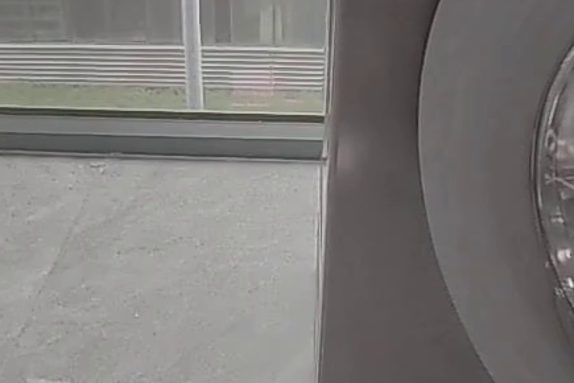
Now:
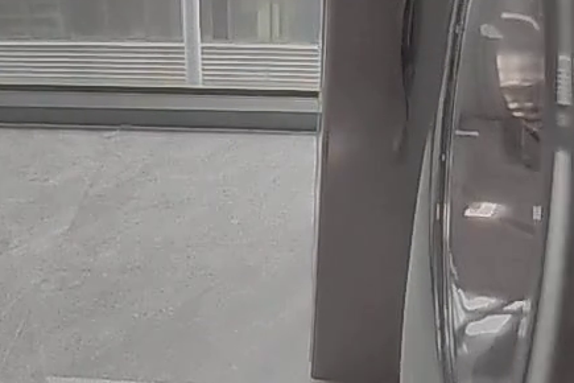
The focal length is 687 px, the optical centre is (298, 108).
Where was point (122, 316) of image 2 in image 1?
[106, 375]
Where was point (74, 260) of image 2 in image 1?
[56, 309]
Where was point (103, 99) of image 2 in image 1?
[93, 124]
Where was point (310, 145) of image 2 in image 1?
[314, 176]
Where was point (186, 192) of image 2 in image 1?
[180, 229]
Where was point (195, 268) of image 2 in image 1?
[188, 320]
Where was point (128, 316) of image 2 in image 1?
[113, 376]
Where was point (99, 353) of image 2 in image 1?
out of view
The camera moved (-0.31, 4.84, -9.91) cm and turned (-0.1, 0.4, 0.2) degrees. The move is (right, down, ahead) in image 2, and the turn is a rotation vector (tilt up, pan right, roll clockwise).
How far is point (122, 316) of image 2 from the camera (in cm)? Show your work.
Same point in image 1: (106, 375)
Lens distortion: too large to triangulate
Estimated depth ≈ 91.0 cm
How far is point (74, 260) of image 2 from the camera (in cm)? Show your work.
Same point in image 1: (56, 309)
Lens distortion: too large to triangulate
Estimated depth ≈ 101.1 cm
